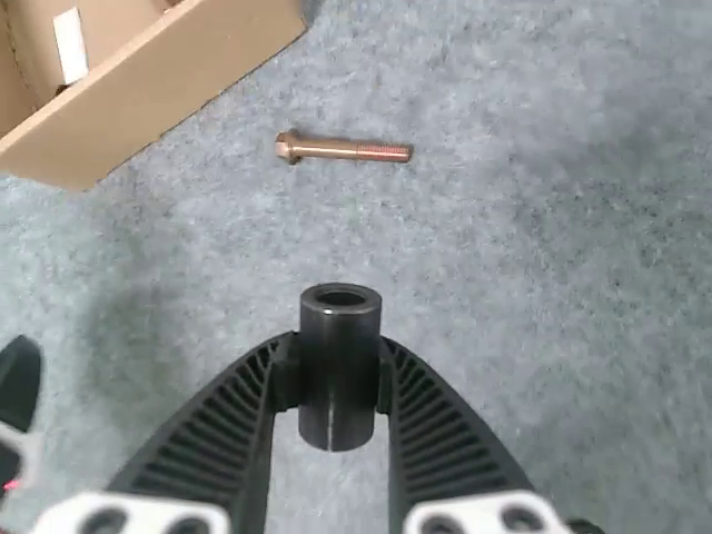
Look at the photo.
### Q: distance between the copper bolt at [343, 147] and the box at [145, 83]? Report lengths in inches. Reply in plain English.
The segment joining the copper bolt at [343, 147] and the box at [145, 83] has a length of 4.4 inches.

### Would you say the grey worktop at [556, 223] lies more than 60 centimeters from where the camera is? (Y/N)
N.

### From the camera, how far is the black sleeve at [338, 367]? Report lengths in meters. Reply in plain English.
The distance from the camera to the black sleeve at [338, 367] is 0.111 meters.

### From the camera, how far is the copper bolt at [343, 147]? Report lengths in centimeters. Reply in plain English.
From the lens, the copper bolt at [343, 147] is about 28.2 centimeters away.

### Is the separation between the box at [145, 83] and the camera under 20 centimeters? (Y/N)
N.

